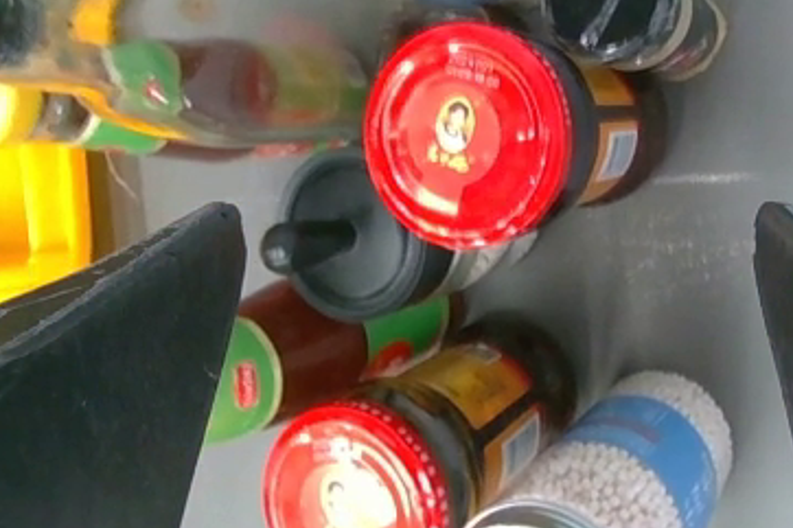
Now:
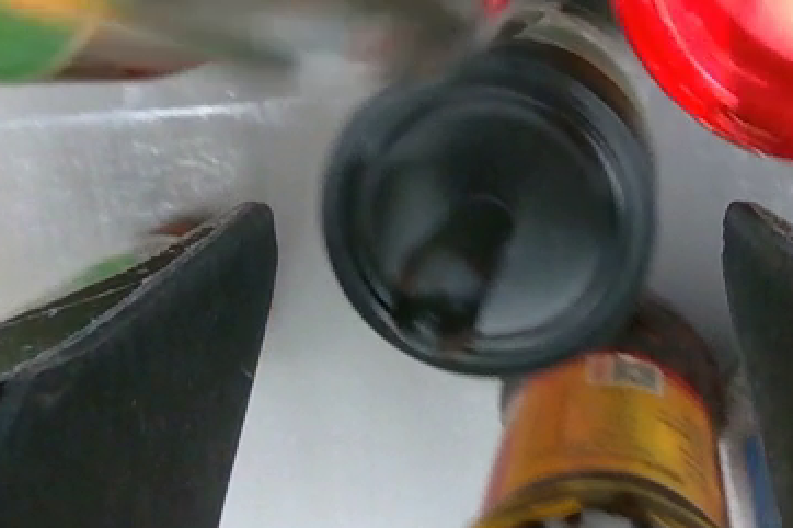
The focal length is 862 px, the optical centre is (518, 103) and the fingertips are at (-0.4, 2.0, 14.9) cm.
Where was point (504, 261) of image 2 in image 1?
[345, 253]
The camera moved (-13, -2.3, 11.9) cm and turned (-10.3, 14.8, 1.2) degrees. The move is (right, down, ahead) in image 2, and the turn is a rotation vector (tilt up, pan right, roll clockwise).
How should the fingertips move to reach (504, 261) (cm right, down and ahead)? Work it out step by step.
Match in image 1: (345, 253)
Lens distortion: small
Without the rotation = (345, 253) rotated by (10.3, -14.8, -1.2) degrees = (101, 108)
Disparity in x = 101 - 504 = -403 px
Pixels from centre = 101 - 518 = -417 px
Depth = (focal length · move right - pixels from centre · move ahead) / disparity = (862 · (-13) - (-417) · 11.9) / (-403) = (-11206 - (-4962.3)) / (-403) = -6243.7 / (-403) = 15.5 cm
Right of the camera = (x - centre x) · depth / focal length = (504 - 518) · 15.5 / 862 = -0.3 cm
Down from the camera = (y - centre y) · depth / focal length = (261 - 103) · 15.5 / 862 = 2.8 cm
From the fingertips = (right, down, depth) - fingertips = (-0.3, 2.8, 15.5) - (-0.4, 2.0, 14.9) = (0.1, 0.8, 0.6) cm
Is that point where the fingertips would close? yes
